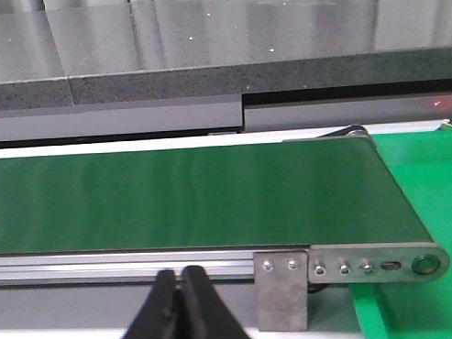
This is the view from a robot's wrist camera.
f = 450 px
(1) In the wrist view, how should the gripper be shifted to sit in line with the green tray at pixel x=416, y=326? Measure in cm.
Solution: 15.5 cm to the right / 12.7 cm down
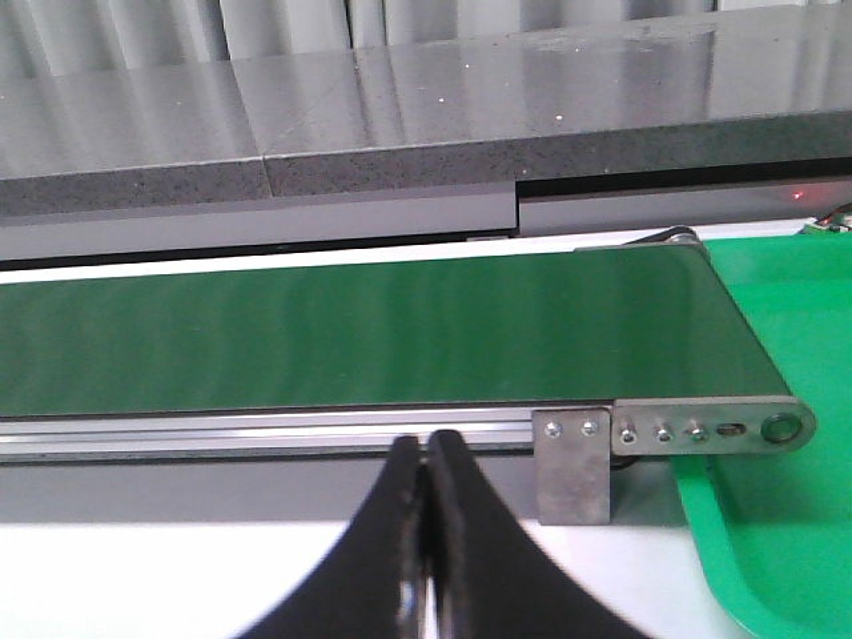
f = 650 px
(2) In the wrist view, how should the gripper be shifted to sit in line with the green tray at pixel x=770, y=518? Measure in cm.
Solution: 15.6 cm to the right / 12.8 cm down
